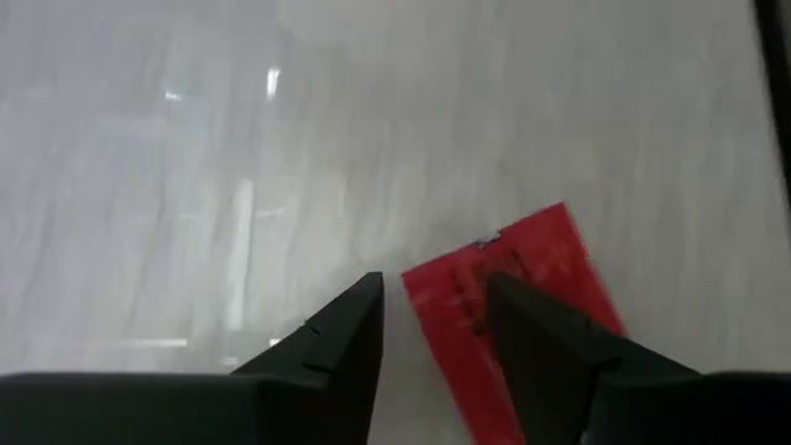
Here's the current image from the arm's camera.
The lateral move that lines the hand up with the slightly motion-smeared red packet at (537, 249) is 3 centimeters right.
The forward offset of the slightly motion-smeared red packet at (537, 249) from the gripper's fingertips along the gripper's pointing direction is 1 centimeter.
